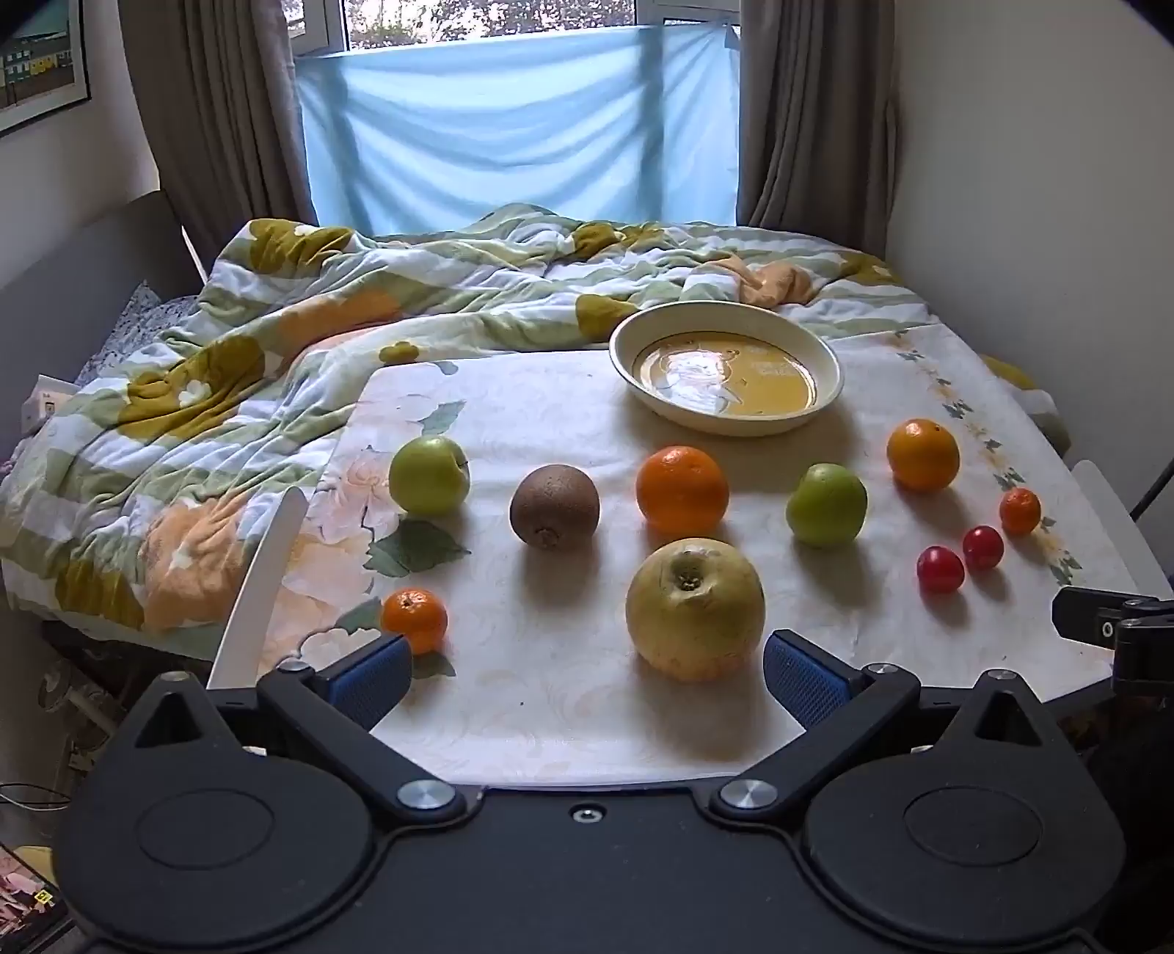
Q: To grasp the kiwi, what opening width is needed (meters)?
A: 0.053
Q: Based on this photo, what's the distance between the cream bowl seen at [826, 353] and the kiwi seen at [555, 507] (meters)?
A: 0.293
Q: Am I right that the large yellow pear is wider than 0.027 m? Answer yes or no.
A: yes
Q: depth check: the kiwi vs the rumpled quilt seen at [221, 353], which is farther
A: rumpled quilt
Q: whats closer to the camera the large yellow pear or the cream bowl
A: large yellow pear
Q: Distance of the table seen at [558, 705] relative to the large yellow pear seen at [694, 610] (meters)?
A: 0.086
